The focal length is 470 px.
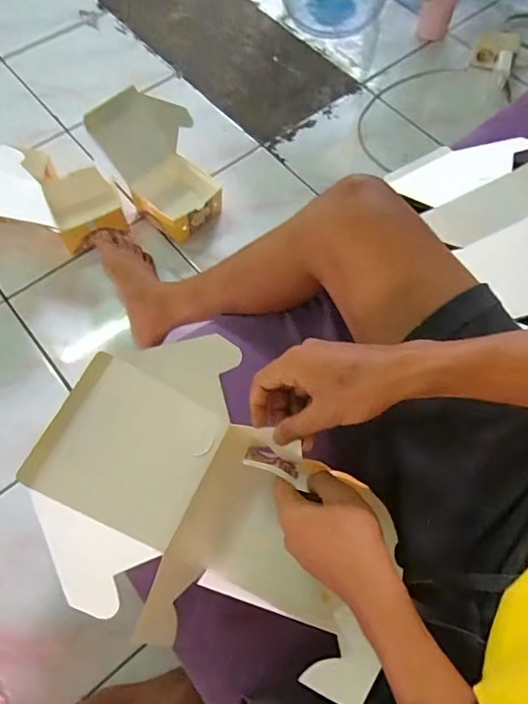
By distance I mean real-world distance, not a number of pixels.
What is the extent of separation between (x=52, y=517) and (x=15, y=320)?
57.0 cm

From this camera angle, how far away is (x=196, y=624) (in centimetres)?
42.1

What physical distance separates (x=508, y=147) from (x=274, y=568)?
64.1cm

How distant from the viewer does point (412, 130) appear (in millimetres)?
1034

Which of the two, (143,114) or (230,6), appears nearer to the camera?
(143,114)

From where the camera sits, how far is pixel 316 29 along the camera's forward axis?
1.147 metres

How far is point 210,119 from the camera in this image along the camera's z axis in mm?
1037

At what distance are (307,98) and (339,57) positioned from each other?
0.622ft

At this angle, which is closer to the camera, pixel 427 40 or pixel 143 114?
pixel 143 114

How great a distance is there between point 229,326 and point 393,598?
0.369 metres

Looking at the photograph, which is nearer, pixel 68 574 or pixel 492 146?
pixel 68 574

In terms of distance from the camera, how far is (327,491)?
0.382 metres

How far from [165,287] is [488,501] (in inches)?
21.14

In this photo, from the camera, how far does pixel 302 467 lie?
445 mm

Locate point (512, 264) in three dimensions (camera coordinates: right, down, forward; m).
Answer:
(0.316, -0.111, 0.593)

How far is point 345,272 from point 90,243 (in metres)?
0.563

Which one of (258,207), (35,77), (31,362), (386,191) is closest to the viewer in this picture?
(386,191)

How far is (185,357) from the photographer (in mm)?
417

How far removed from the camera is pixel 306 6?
112.8 cm

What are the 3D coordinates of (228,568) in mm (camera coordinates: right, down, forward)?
(-33, 202, 435)

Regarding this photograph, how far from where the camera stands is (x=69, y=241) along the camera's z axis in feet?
2.791

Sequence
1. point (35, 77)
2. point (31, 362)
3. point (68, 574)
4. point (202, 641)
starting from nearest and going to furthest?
1. point (68, 574)
2. point (202, 641)
3. point (31, 362)
4. point (35, 77)

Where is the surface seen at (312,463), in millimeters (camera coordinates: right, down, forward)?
(46, 106, 444)
